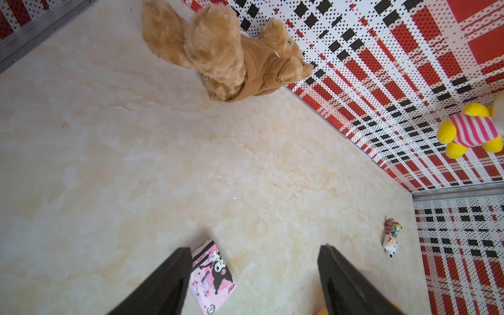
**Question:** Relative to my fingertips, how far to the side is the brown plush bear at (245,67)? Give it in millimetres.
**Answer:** left 13

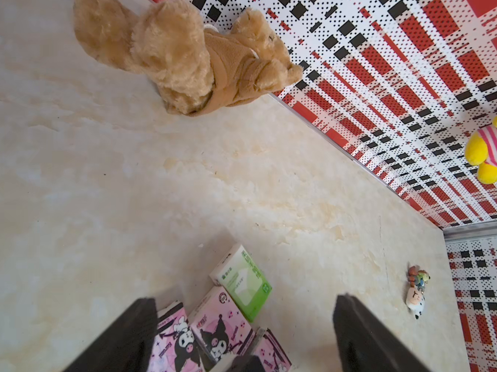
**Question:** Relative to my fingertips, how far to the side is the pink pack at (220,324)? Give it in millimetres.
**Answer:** left 27

